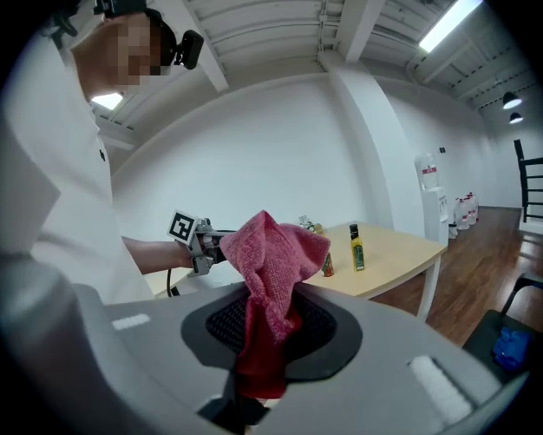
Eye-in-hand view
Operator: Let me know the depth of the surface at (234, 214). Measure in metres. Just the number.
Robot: 1.415
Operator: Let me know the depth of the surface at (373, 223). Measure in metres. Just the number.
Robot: 1.279
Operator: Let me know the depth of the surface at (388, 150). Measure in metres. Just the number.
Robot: 0.960
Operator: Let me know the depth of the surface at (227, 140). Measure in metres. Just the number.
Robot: 1.347
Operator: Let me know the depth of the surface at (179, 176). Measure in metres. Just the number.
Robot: 1.444
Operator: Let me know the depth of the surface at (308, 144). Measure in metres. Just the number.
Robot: 1.272
